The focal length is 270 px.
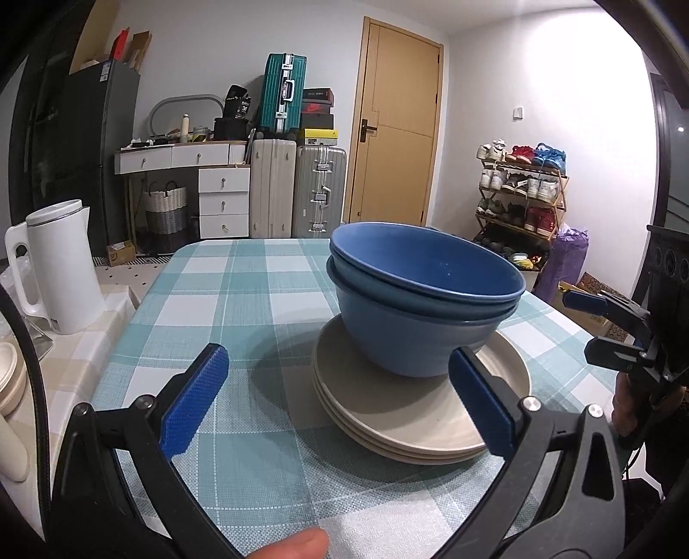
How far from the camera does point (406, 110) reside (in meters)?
2.968

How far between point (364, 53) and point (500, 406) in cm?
371.5

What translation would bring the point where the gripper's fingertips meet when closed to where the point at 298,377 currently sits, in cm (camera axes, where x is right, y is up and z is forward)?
(-5.1, -10.7, 19.6)

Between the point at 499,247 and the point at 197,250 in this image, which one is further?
the point at 499,247

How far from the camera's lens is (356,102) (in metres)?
2.756

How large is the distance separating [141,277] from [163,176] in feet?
3.736

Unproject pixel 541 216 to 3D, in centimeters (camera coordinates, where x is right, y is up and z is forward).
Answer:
(172.1, 44.7, 169.0)

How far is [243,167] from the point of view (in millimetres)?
2025

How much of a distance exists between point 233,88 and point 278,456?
2.636m

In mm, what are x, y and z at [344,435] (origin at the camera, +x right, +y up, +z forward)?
(9, -182, 248)

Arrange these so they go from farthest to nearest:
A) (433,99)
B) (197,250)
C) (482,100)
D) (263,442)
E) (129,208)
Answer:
(433,99)
(482,100)
(129,208)
(197,250)
(263,442)

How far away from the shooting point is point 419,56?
2665 millimetres

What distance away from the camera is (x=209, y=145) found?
1877 millimetres

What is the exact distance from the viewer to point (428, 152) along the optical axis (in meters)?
3.304

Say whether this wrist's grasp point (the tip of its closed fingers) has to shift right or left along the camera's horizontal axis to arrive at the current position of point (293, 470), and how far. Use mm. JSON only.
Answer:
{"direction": "left", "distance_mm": 42}

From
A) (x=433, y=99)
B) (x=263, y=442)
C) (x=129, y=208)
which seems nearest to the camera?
(x=263, y=442)

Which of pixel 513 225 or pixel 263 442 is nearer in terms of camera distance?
pixel 263 442

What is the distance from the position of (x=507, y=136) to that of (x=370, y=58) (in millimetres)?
1941

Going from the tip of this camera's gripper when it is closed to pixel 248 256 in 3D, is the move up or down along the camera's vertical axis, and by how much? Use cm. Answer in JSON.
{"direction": "up", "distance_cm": 7.2}

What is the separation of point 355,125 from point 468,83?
178.2 centimetres

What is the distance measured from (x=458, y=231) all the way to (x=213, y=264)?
3220 millimetres

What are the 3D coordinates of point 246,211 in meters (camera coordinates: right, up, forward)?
(-0.786, 0.515, 2.177)

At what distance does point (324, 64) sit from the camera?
8.013 feet

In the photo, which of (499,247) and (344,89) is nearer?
(499,247)

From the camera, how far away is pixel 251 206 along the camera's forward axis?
2.170 m

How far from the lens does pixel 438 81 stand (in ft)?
9.505

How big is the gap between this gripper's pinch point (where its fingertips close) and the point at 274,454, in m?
0.187
